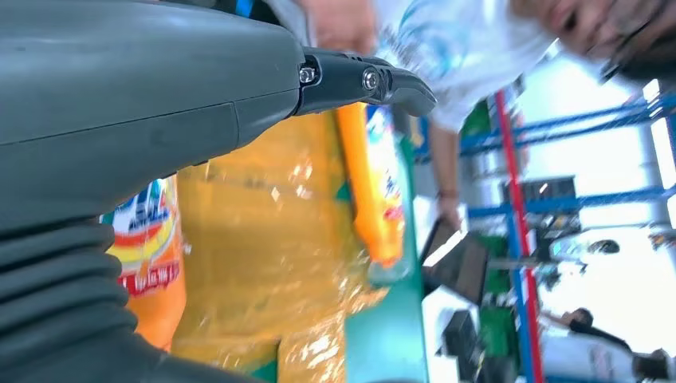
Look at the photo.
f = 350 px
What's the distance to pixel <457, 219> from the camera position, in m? 0.880 m.
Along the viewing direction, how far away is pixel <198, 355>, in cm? 27.1 cm.
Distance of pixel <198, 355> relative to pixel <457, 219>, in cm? 73.9 cm.
